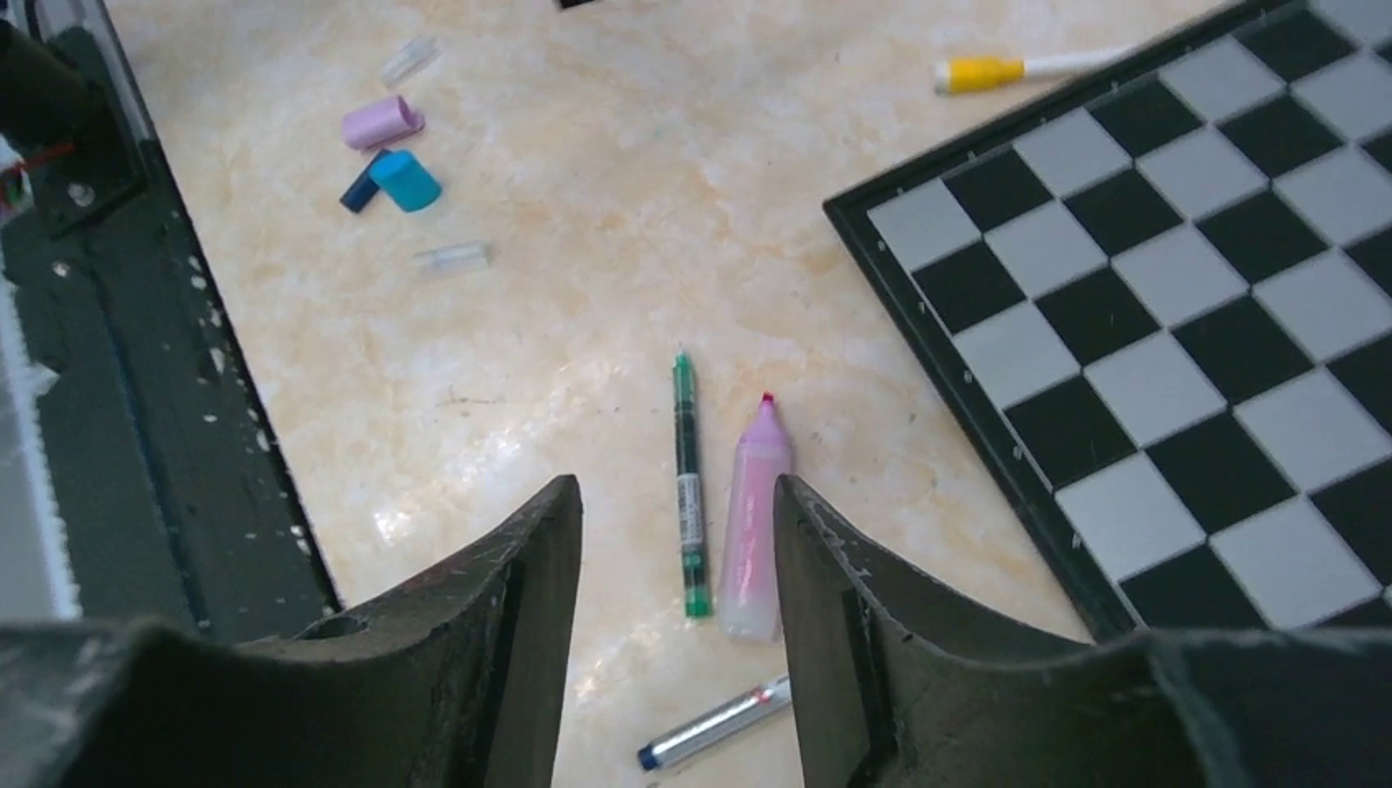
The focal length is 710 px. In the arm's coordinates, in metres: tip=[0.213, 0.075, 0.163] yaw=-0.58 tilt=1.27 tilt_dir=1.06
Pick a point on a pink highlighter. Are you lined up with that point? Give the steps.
Pink highlighter: pixel (746, 608)
Spot straight below the gripper: (753, 589)
Gap right in the image: about -0.004 m
Gap up in the image: about -0.007 m
Image right, in the arm's axes = (cos(yaw), sin(yaw)) = (cos(-0.58), sin(-0.58)) = (0.836, -0.548)
Image up, in the arm's axes = (-sin(yaw), cos(yaw)) = (0.548, 0.836)
Move = gap right * image right + gap up * image up = -0.004 * (0.836, -0.548) + (-0.007) * (0.548, 0.836) = (-0.007, -0.004) m
New position = tip + move = (0.213, 0.075) + (-0.007, -0.004) = (0.206, 0.071) m
Distance to move = sqrt((-0.007)^2 + (-0.004)^2) = 0.008 m
Lined up (within 0.02 m)? 0.008 < 0.02, so yes
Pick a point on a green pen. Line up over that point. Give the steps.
Green pen: pixel (683, 381)
Spot straight below the gripper: (753, 589)
Gap right in the image: about -0.030 m
Gap up in the image: about 0.093 m
Image right, in the arm's axes = (cos(yaw), sin(yaw)) = (cos(-0.58), sin(-0.58)) = (0.836, -0.548)
Image up, in the arm's axes = (-sin(yaw), cos(yaw)) = (0.548, 0.836)
Move = gap right * image right + gap up * image up = -0.030 * (0.836, -0.548) + 0.093 * (0.548, 0.836) = (0.026, 0.094) m
New position = tip + move = (0.213, 0.075) + (0.026, 0.094) = (0.239, 0.169) m
Distance to move = sqrt(0.026^2 + 0.094^2) = 0.098 m
Lined up already (within 0.02 m)? 0.098 >= 0.02, so no
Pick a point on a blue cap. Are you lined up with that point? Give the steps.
Blue cap: pixel (398, 173)
Spot straight below the gripper: (753, 589)
Gap right in the image: about -0.184 m
Gap up in the image: about 0.219 m
Image right, in the arm's axes = (cos(yaw), sin(yaw)) = (cos(-0.58), sin(-0.58)) = (0.836, -0.548)
Image up, in the arm's axes = (-sin(yaw), cos(yaw)) = (0.548, 0.836)
Move = gap right * image right + gap up * image up = -0.184 * (0.836, -0.548) + 0.219 * (0.548, 0.836) = (-0.034, 0.284) m
New position = tip + move = (0.213, 0.075) + (-0.034, 0.284) = (0.179, 0.359) m
Distance to move = sqrt((-0.034)^2 + 0.284^2) = 0.286 m
Lined up (within 0.02 m)? 0.286 >= 0.02, so no
